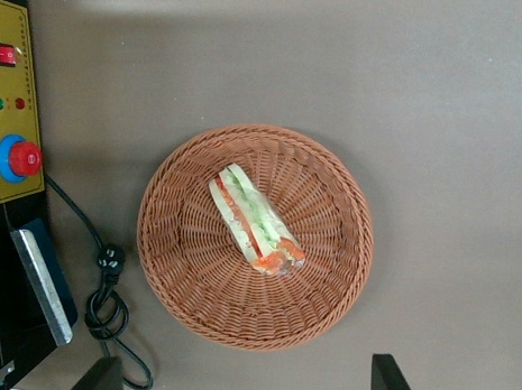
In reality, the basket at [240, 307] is 29.2 cm wide.
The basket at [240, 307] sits 59.5 cm from the camera.
